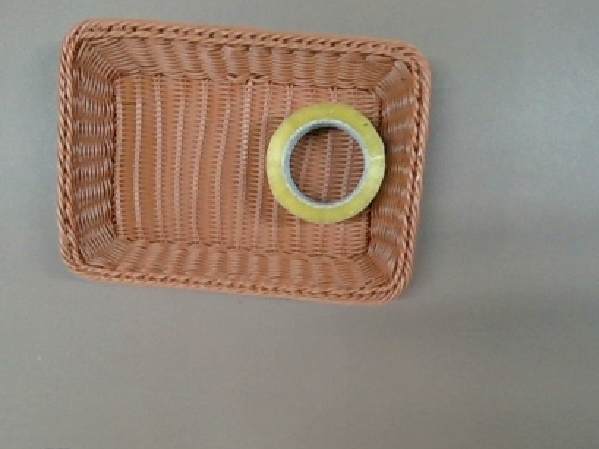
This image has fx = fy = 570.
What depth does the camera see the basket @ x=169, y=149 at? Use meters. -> Roughly 0.593 meters.
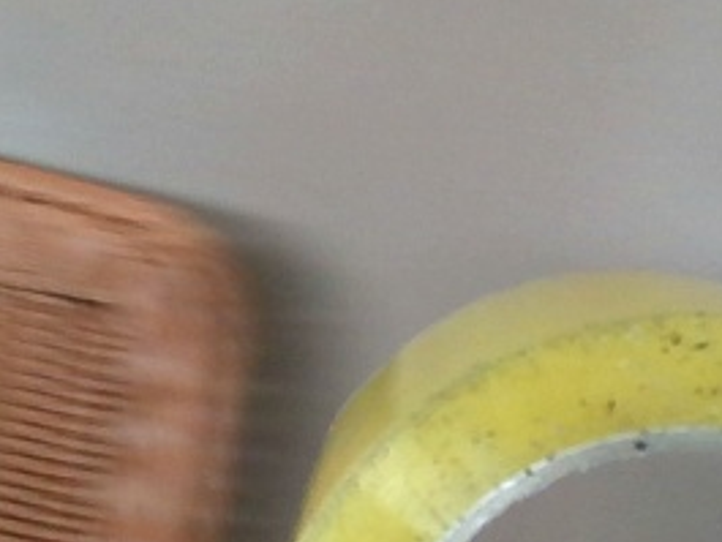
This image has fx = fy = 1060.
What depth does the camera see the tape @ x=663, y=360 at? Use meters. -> Roughly 0.130 meters.
